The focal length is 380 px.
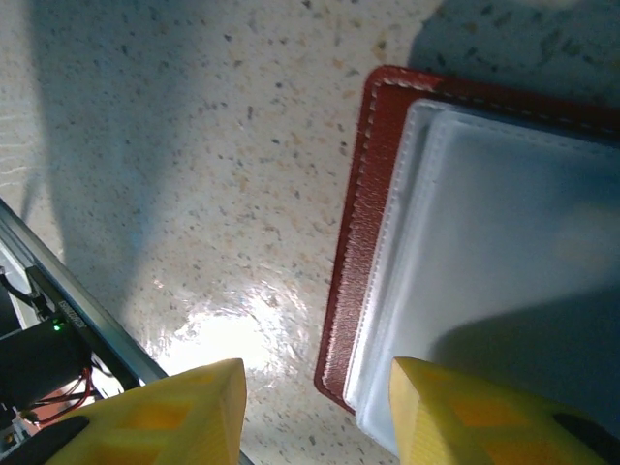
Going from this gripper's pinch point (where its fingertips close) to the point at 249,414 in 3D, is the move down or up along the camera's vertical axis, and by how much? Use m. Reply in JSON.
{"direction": "down", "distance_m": 0.054}

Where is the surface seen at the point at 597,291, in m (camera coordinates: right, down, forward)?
(0.048, 0.009, 0.063)

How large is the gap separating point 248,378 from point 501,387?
12.9 cm

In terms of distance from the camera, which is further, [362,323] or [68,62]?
[68,62]

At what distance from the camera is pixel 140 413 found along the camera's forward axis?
0.227 feet

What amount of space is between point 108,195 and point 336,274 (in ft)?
0.524

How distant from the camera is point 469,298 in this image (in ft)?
0.257

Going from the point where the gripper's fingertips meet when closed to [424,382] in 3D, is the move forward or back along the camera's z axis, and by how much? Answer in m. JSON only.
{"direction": "back", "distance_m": 0.018}

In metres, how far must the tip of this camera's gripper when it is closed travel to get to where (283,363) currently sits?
0.063

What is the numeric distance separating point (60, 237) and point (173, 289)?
0.554ft

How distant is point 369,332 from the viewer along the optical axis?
103 mm

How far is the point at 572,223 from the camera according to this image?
0.062 m

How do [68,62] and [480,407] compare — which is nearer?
[480,407]

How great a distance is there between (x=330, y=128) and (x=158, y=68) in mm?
80

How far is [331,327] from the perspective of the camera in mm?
115

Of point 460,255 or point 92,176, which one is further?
point 92,176

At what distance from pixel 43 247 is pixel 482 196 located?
1.329ft

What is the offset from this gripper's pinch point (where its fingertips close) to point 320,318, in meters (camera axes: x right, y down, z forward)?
(0.002, -0.007, 0.035)

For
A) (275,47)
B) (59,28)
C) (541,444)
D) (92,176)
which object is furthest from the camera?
(92,176)

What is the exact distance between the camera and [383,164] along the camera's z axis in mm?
84

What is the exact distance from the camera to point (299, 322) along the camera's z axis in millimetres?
136

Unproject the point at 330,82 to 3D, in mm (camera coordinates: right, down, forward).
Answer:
(5, -38, 94)

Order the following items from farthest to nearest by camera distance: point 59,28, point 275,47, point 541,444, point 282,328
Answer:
point 59,28
point 282,328
point 275,47
point 541,444

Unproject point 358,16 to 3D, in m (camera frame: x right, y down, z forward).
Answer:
(0.011, -0.049, 0.084)

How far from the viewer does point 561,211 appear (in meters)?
0.062

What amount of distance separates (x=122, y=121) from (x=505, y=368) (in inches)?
6.84

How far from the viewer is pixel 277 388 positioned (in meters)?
0.163
